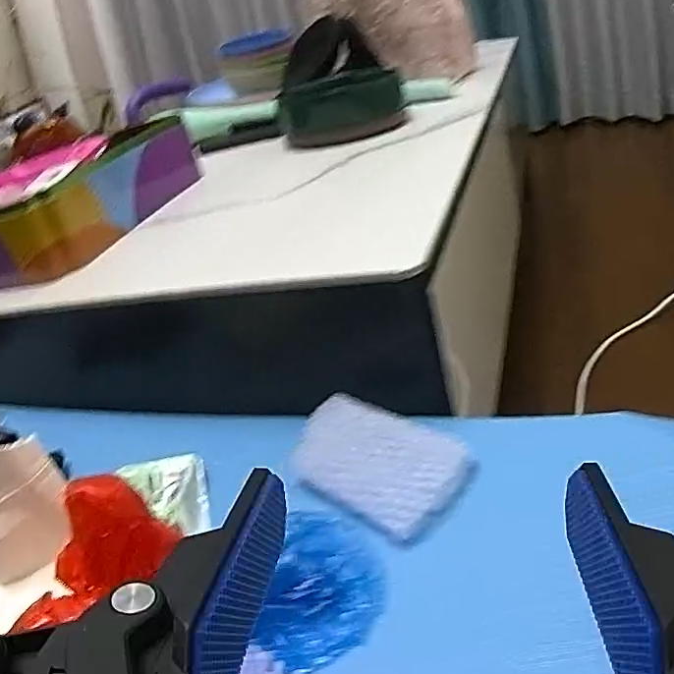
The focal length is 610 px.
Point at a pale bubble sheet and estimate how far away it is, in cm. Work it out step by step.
Pixel: (381, 467)
Edges: (349, 513), (409, 419)
Apparent size = sqrt((409 - 349)^2 + (513 - 419)^2) = 112 px
Physical size ≈ 5.9 cm
Depth = focal length * physical size / apparent size = 610 * 5.9 / 112 = 32.1 cm
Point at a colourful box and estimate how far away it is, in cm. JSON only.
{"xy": [62, 211], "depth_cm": 41.0}
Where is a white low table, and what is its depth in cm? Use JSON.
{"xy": [327, 221], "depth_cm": 40.0}
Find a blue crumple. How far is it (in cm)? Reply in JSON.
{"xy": [322, 594], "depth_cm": 26.1}
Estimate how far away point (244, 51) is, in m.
0.800
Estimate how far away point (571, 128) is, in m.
2.002
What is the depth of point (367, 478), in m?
0.305
